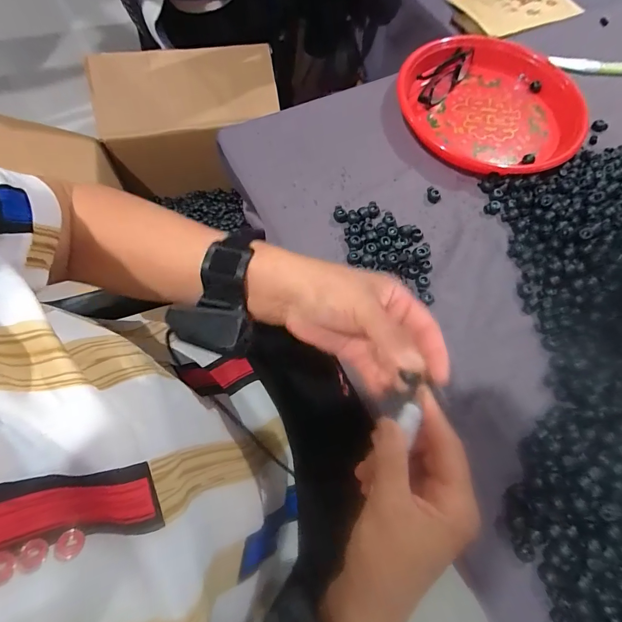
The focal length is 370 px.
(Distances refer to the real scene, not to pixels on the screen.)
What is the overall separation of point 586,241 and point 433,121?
0.837 ft

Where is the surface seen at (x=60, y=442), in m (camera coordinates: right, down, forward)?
(-0.121, 0.064, 0.179)

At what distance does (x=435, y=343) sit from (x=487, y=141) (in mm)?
383

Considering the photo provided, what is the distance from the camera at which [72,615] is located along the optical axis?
168 millimetres

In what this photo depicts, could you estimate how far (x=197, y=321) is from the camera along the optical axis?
290 mm

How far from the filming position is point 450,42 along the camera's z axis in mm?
551

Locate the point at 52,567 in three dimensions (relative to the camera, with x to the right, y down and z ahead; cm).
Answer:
(-12.2, 12.1, 17.4)

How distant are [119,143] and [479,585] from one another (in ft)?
3.178

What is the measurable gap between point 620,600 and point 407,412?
241 mm

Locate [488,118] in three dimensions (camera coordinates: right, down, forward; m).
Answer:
(0.254, -0.274, 0.530)

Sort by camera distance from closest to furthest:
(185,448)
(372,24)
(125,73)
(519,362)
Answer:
(185,448)
(519,362)
(125,73)
(372,24)

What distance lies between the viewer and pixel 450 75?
536 millimetres

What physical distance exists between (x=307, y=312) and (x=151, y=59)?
83.9cm

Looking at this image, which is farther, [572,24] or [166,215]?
[572,24]

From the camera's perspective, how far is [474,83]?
1.823 ft

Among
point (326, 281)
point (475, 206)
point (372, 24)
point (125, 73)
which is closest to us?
point (326, 281)

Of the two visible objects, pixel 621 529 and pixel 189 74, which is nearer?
pixel 621 529

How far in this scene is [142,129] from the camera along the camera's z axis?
83.2cm

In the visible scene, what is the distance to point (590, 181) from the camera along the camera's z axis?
45.7 cm

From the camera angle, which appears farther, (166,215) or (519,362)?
(519,362)

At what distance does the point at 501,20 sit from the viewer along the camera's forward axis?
656mm

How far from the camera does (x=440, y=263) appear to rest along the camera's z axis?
0.429 m

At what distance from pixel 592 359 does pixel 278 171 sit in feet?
1.333
